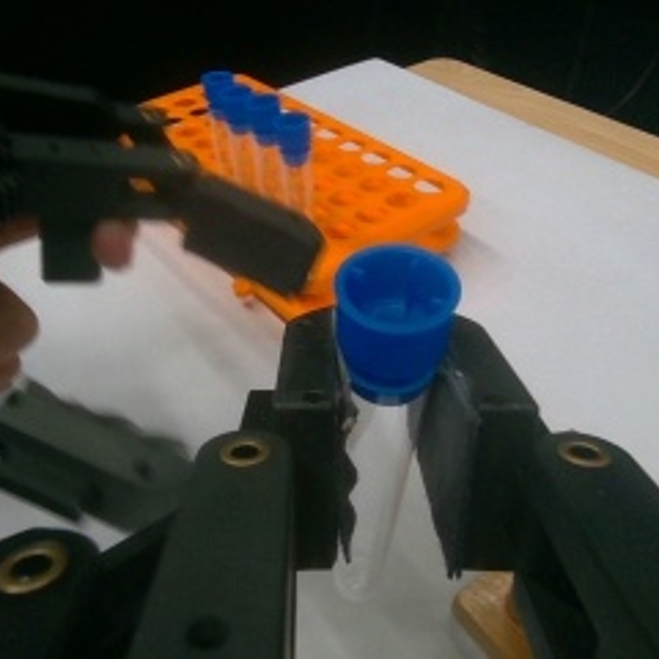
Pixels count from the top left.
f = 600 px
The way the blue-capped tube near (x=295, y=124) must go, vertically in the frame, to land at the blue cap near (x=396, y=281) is down.
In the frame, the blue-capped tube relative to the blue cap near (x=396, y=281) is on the left.
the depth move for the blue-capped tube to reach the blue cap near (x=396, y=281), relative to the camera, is closer
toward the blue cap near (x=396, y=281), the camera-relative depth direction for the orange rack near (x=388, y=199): closer
